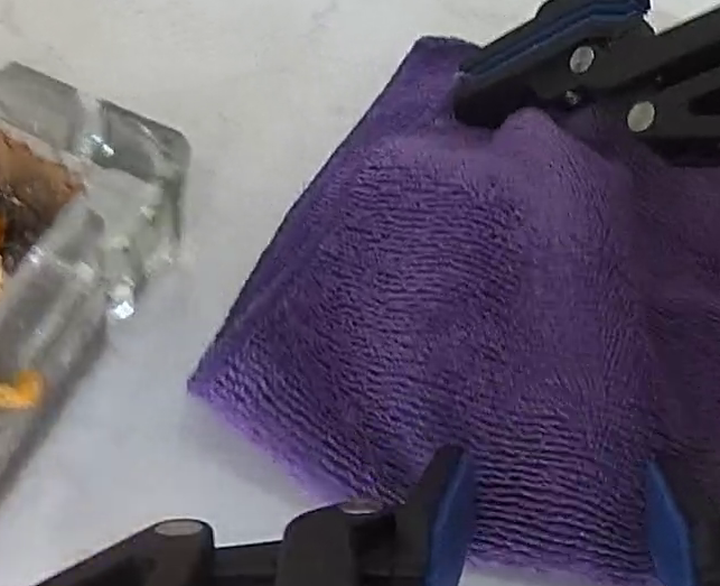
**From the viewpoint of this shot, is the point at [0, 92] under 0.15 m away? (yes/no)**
No

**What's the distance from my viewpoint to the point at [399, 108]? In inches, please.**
Somewhere near 8.8 in.

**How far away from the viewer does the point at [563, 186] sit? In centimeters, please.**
That's 19.0 cm.

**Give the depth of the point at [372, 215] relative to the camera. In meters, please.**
Somewhere near 0.189 m.

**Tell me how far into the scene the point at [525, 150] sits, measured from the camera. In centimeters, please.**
About 19.7 cm from the camera.

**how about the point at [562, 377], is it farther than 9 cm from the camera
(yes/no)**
Yes

